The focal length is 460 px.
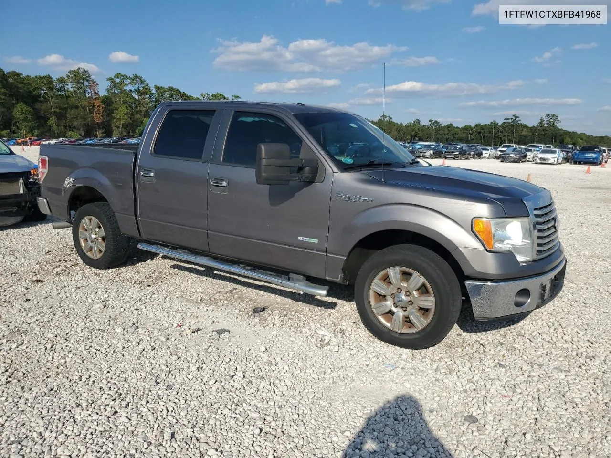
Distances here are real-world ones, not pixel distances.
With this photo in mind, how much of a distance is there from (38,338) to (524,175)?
80.0ft

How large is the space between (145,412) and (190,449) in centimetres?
49

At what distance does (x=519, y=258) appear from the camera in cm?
351

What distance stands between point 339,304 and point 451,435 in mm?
2161

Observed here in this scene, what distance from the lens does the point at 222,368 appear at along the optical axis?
3527mm

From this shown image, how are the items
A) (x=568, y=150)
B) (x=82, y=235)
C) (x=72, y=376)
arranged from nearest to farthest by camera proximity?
(x=72, y=376) → (x=82, y=235) → (x=568, y=150)

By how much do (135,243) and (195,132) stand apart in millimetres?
2068

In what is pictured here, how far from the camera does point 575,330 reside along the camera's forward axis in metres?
4.25

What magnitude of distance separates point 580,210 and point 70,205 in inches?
442

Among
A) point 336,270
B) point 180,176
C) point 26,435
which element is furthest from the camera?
point 180,176

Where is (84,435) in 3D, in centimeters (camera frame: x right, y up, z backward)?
(-129, -121, -271)

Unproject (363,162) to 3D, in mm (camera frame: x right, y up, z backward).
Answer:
(535, 615, -4273)

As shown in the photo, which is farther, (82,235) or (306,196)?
(82,235)

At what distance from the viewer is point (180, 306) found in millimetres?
4742

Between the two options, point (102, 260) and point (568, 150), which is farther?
point (568, 150)

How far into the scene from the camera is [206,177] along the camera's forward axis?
4.69 metres

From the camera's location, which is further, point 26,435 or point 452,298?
point 452,298

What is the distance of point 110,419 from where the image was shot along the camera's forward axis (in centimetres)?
288

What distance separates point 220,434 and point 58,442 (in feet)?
3.00

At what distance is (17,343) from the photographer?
3.88 meters

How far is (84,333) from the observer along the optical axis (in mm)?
4074

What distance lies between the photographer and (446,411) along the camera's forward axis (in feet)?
9.95

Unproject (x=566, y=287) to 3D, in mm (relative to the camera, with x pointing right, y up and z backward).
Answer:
(3057, -684, -5414)
